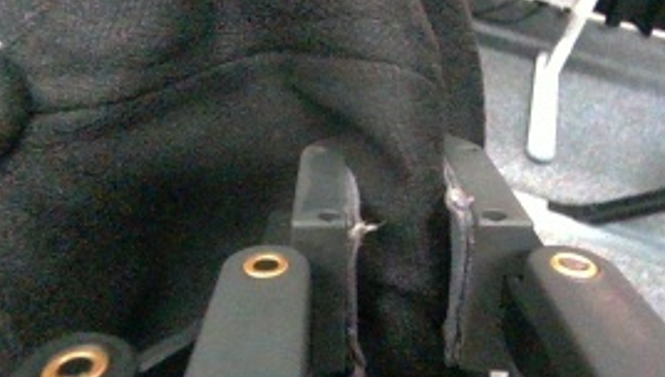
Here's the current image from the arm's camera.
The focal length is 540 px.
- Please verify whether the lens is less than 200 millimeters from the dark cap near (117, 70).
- yes
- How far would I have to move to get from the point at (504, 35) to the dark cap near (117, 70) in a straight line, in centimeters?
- 189.4 centimeters
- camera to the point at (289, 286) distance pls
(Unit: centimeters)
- 6.8 centimeters
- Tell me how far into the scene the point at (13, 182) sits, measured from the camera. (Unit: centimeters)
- 9.0 centimeters
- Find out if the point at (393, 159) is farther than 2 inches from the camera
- yes
